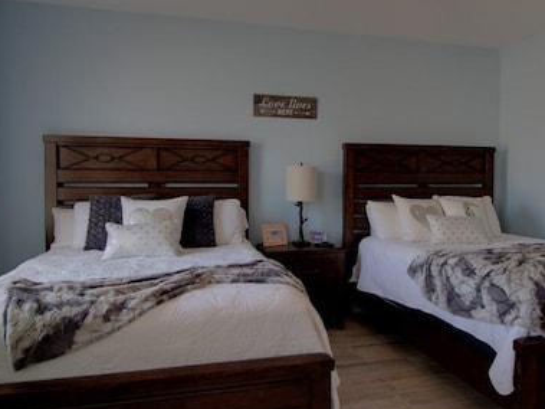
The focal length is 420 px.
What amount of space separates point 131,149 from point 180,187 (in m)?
0.48

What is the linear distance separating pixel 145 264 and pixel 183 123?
1.57 metres

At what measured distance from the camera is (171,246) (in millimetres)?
2590

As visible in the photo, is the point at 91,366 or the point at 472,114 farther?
the point at 472,114

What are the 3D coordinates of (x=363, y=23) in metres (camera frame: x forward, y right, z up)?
(3.46, 0.77, 1.52)

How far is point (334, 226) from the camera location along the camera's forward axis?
380cm

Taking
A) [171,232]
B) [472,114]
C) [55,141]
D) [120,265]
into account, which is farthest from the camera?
[472,114]

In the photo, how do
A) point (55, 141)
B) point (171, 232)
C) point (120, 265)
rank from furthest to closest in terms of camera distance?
point (55, 141) → point (171, 232) → point (120, 265)

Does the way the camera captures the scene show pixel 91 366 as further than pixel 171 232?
No

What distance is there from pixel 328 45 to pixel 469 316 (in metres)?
2.63

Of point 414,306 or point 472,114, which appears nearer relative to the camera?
point 414,306

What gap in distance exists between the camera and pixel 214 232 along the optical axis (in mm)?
3069

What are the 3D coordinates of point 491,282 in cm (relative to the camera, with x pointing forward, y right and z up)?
(200, 108, -39)

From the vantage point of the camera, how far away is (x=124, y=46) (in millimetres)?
3359

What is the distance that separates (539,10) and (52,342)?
384 centimetres

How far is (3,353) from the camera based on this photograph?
1402 mm

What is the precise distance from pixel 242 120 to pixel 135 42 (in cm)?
103

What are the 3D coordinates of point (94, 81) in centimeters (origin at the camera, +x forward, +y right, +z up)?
(334, -139, 97)

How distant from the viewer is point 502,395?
73.2 inches

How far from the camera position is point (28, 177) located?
3.26m

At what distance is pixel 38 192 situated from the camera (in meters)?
3.28

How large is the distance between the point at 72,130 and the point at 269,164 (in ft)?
5.19

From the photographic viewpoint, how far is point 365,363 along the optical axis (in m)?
2.74
